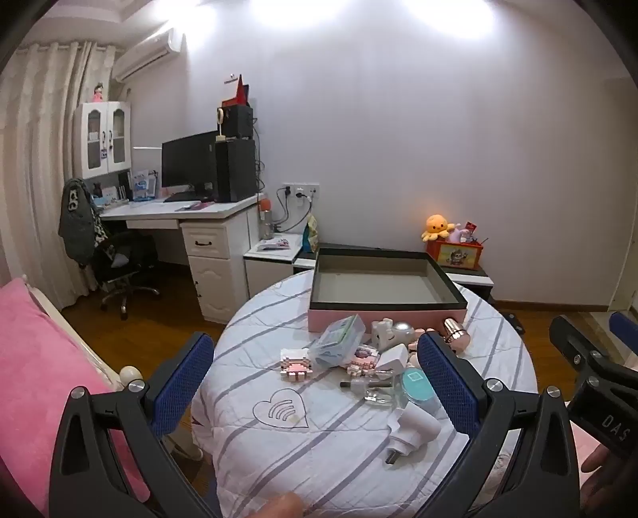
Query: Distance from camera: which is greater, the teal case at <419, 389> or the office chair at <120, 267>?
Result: The office chair.
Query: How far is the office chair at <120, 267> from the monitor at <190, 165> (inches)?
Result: 34.6 inches.
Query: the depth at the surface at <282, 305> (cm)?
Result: 47.2 centimetres.
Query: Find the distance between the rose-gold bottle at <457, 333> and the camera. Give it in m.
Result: 0.330 metres.
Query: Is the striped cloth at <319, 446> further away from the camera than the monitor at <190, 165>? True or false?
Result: False.
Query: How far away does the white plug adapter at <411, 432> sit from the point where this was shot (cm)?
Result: 19.5 centimetres.
